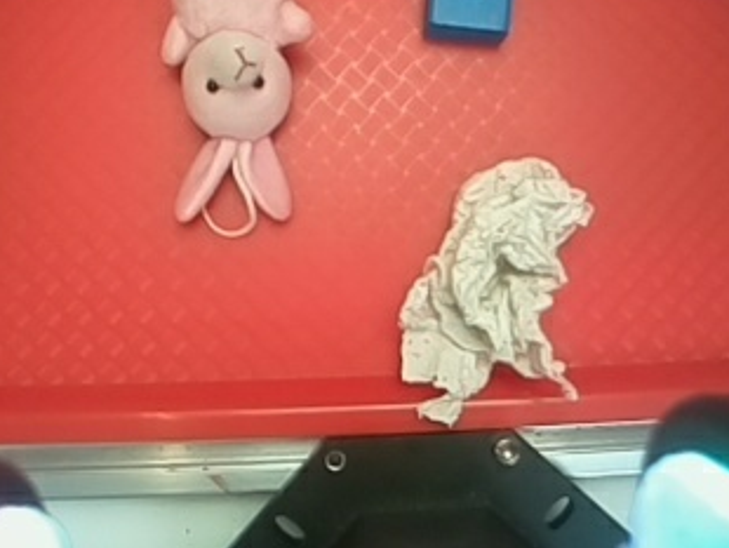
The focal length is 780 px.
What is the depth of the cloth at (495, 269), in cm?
26.6
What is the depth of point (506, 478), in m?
0.264
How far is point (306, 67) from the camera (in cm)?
28.3
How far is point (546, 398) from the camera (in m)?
0.267
